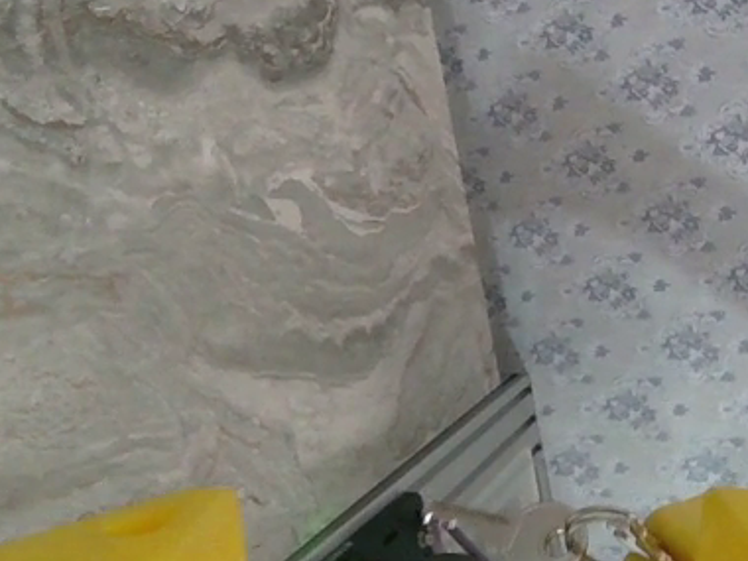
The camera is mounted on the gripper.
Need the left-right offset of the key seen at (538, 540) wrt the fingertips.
About 4.3 centimeters right, I think.

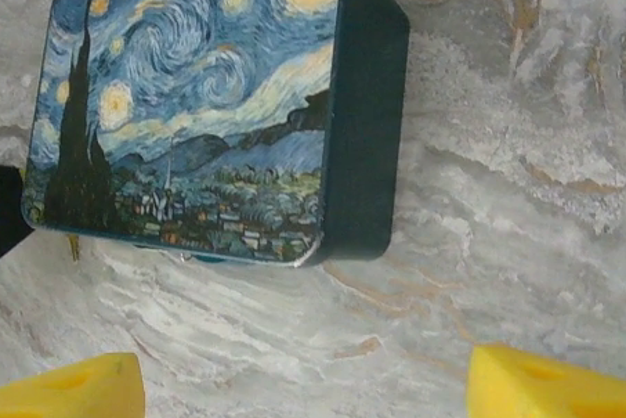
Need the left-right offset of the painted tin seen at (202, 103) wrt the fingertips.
About 4.0 centimeters left, I think.

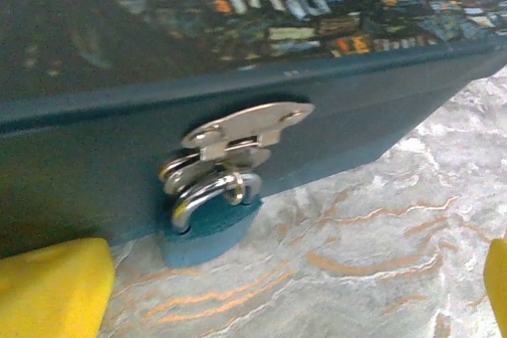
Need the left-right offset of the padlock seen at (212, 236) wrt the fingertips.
About 2.1 centimeters left, I think.

